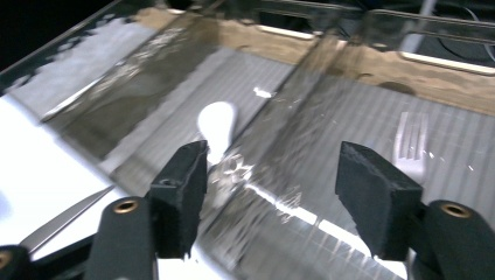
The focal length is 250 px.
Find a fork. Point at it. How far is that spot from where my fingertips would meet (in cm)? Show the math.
Where the fingertips would meet: at (267, 154), depth ≈ 11.2 cm
Fork: at (410, 145), depth ≈ 22.7 cm
Forward = object depth − fingertip depth = 22.7 − 11.2 = 11.5 cm
Right of the fingertips ≈ 13.8 cm
Down from the fingertips ≈ -0.2 cm
Distance = √(forward² + right² + down²) = √(11.5² + 13.8² + (-0.2)²) = 18.0 cm
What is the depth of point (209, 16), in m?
0.362
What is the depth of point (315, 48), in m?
0.220
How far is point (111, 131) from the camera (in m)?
0.322
